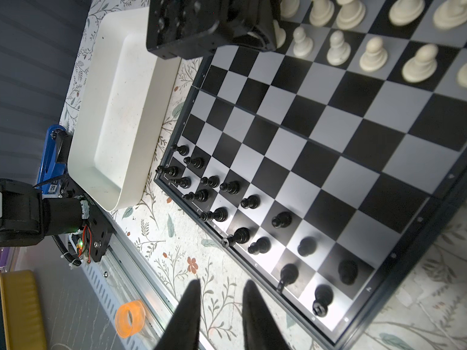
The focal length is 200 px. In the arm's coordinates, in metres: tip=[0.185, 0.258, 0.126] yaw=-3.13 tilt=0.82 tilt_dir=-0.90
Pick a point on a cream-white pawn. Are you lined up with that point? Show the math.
Cream-white pawn: pixel (420, 66)
Spot straight below the gripper: (281, 253)
Offset right in the picture ≈ 0.097 m
Offset up in the picture ≈ 0.118 m
Picture right, in the arm's axes = (cos(yaw), sin(yaw)) = (cos(-3.13), sin(-3.13)) = (-1.000, -0.012)
Picture up, in the arm's axes = (-sin(yaw), cos(yaw)) = (0.012, -1.000)
Move = offset right * picture right + offset up * picture up = 0.097 * (-1.000, -0.012) + 0.118 * (0.012, -1.000) = (-0.096, -0.119) m
Goal = tip + move = (0.185, 0.258) + (-0.096, -0.119) = (0.089, 0.139) m
Distance to move = sqrt((-0.096)^2 + (-0.119)^2) = 0.153 m
Lined up (within 0.02 m)? 0.153 >= 0.02, so no
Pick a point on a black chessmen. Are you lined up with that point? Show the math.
Black chessmen: pixel (251, 202)
Spot straight below the gripper: (281, 253)
Offset right in the picture ≈ -0.022 m
Offset up in the picture ≈ 0.041 m
Picture right, in the arm's axes = (cos(yaw), sin(yaw)) = (cos(-3.13), sin(-3.13)) = (-1.000, -0.012)
Picture up, in the arm's axes = (-sin(yaw), cos(yaw)) = (0.012, -1.000)
Move = offset right * picture right + offset up * picture up = -0.022 * (-1.000, -0.012) + 0.041 * (0.012, -1.000) = (0.022, -0.041) m
Goal = tip + move = (0.185, 0.258) + (0.022, -0.041) = (0.207, 0.217) m
Distance to move = sqrt(0.022^2 + (-0.041)^2) = 0.047 m
Lined up (within 0.02 m)? 0.047 >= 0.02, so no
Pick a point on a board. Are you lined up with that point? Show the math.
Board: pixel (363, 152)
Spot straight below the gripper: (281, 253)
Offset right in the picture ≈ 0.065 m
Offset up in the picture ≈ 0.073 m
Picture right, in the arm's axes = (cos(yaw), sin(yaw)) = (cos(-3.13), sin(-3.13)) = (-1.000, -0.012)
Picture up, in the arm's axes = (-sin(yaw), cos(yaw)) = (0.012, -1.000)
Move = offset right * picture right + offset up * picture up = 0.065 * (-1.000, -0.012) + 0.073 * (0.012, -1.000) = (-0.064, -0.074) m
Goal = tip + move = (0.185, 0.258) + (-0.064, -0.074) = (0.121, 0.184) m
Distance to move = sqrt((-0.064)^2 + (-0.074)^2) = 0.098 m
Lined up (within 0.02 m)? 0.098 >= 0.02, so no
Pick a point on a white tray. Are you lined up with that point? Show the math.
White tray: pixel (131, 78)
Spot straight below the gripper: (281, 253)
Offset right in the picture ≈ -0.252 m
Offset up in the picture ≈ 0.245 m
Picture right, in the arm's axes = (cos(yaw), sin(yaw)) = (cos(-3.13), sin(-3.13)) = (-1.000, -0.012)
Picture up, in the arm's axes = (-sin(yaw), cos(yaw)) = (0.012, -1.000)
Move = offset right * picture right + offset up * picture up = -0.252 * (-1.000, -0.012) + 0.245 * (0.012, -1.000) = (0.255, -0.242) m
Goal = tip + move = (0.185, 0.258) + (0.255, -0.242) = (0.440, 0.016) m
Distance to move = sqrt(0.255^2 + (-0.242)^2) = 0.352 m
Lined up (within 0.02 m)? 0.352 >= 0.02, so no
